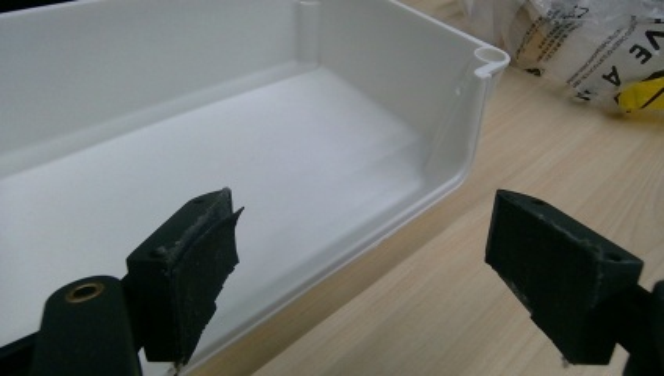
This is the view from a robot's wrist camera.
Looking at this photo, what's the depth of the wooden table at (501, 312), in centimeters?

17.3

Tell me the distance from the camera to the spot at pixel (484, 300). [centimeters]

17.7

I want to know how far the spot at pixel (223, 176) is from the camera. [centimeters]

22.5

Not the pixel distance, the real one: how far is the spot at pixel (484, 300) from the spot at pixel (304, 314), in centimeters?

9.4

